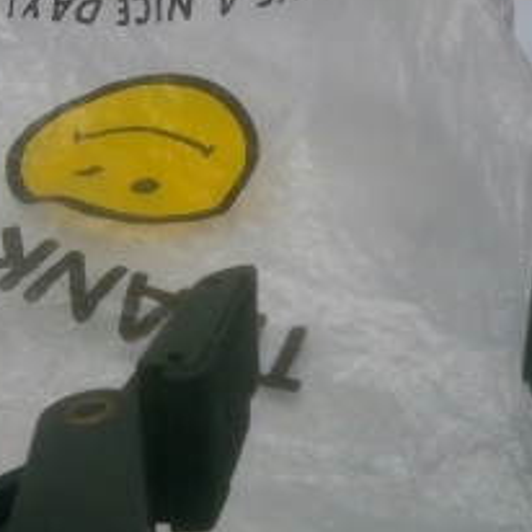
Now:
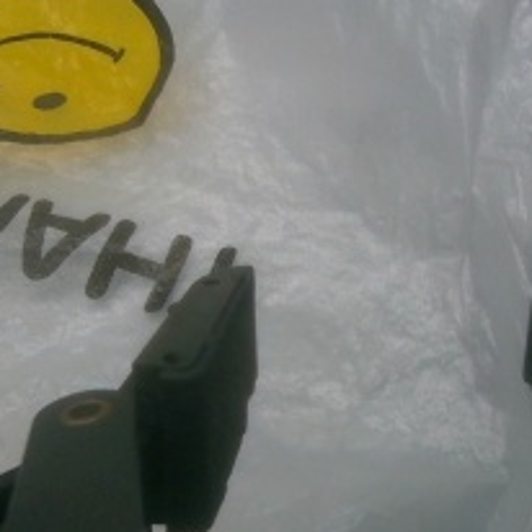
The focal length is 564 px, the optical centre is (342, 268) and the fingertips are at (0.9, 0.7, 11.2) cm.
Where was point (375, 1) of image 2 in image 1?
[446, 129]
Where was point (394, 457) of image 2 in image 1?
[453, 529]
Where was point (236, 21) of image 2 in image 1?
[317, 132]
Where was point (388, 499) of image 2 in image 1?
out of view
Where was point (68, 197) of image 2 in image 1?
[161, 272]
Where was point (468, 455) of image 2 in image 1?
[521, 531]
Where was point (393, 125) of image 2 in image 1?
[452, 230]
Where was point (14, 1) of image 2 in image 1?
[120, 99]
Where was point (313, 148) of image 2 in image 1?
[380, 245]
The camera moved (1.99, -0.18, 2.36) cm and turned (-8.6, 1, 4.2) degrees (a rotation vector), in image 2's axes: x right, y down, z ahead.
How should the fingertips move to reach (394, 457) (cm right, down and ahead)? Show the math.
In image 1: (453, 529)
Lens distortion: small
With the camera's turn undone = (453, 529) rotated by (8.6, -1, -4.2) degrees = (452, 424)
Parallax in x = 452 − 394 = 58 px
Pixels from centre = 452 − 342 = 110 px
Depth = (focal length × move right − pixels from centre × move ahead) ÷ parallax = (564 × 1.99 − 110 × 2.36) ÷ 58 = (1122.36 − 259.6) ÷ 58 = 862.76 ÷ 58 = 14.9 cm
Right of the camera = (x − centre x) × depth ÷ focal length = (394 − 342) × 14.9 ÷ 564 = 1.4 cm
Down from the camera = (y − centre y) × depth ÷ focal length = (457 − 268) × 14.9 ÷ 564 = 5.0 cm
Offset = (right, down, depth) − fingertips = (1.4, 5.0, 14.9) − (0.9, 0.7, 11.2) = (0.5, 4.3, 3.7) cm
If I closed now, would that point be between the fingertips? no
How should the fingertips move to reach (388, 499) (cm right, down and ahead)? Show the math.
In image 1: out of view, so can't triangulate
Estimated depth ≈ 14.4 cm
Right of the camera = (x − centre x) × depth ÷ focal length = (388 − 342) × 14.4 ÷ 564 = 1.2 cm
Down from the camera = (y − centre y) × depth ÷ focal length = (499 − 268) × 14.4 ÷ 564 = 5.9 cm
Offset = (right, down, depth) − fingertips = (1.2, 5.9, 14.4) − (0.9, 0.7, 11.2) = (0.3, 5.2, 3.2) cm
If I closed now, would that point be between the fingertips? no
